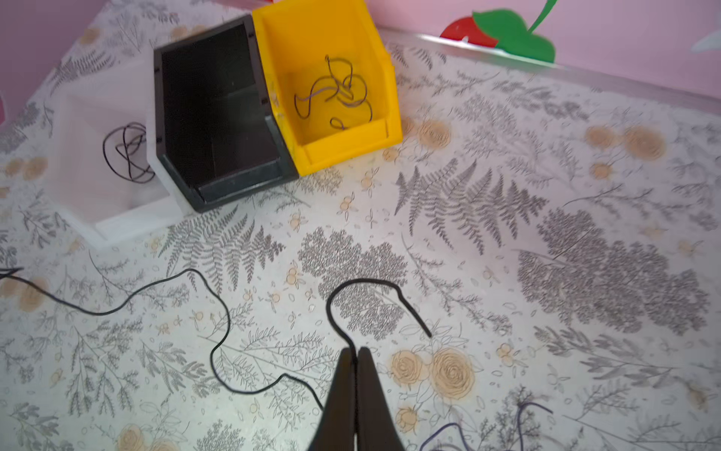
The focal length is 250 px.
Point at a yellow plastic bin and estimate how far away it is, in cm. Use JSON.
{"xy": [306, 32], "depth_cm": 31.0}
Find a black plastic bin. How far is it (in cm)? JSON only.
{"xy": [223, 155], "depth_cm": 33.0}
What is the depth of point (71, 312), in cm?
30.0
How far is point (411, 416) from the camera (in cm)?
22.7
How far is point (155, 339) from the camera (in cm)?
27.7
